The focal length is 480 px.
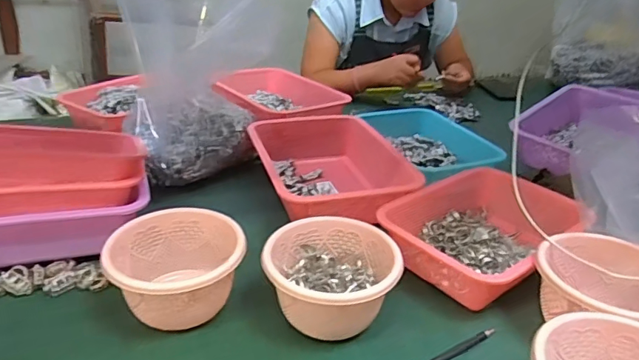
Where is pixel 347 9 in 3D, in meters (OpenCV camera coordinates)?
(0.075, -0.463, 1.306)

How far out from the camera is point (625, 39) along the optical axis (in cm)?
135.3

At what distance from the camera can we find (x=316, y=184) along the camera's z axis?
0.832 meters

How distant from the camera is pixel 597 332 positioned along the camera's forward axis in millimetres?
461

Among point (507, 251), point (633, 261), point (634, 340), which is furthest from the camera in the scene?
point (507, 251)

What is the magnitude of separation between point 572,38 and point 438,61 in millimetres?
373

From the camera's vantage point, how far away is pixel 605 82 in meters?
1.311

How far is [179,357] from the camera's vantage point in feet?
1.629

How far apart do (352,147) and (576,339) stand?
0.569 meters

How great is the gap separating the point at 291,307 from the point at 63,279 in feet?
0.965

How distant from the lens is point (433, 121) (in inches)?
39.69

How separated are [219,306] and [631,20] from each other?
4.448ft

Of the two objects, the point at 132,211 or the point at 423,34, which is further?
the point at 423,34

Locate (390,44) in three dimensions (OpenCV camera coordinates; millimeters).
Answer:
(204, -385, 1373)

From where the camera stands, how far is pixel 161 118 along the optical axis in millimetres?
817

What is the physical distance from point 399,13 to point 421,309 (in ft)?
3.108

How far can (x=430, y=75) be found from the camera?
1488 millimetres

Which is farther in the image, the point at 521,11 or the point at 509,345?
the point at 521,11

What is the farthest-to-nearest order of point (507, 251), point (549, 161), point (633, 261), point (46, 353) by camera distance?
point (549, 161)
point (507, 251)
point (633, 261)
point (46, 353)

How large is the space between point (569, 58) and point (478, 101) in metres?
0.290

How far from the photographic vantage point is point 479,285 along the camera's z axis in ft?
1.866

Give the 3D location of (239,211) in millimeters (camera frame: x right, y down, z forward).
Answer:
(-138, 54, 829)

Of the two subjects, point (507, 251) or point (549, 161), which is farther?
point (549, 161)
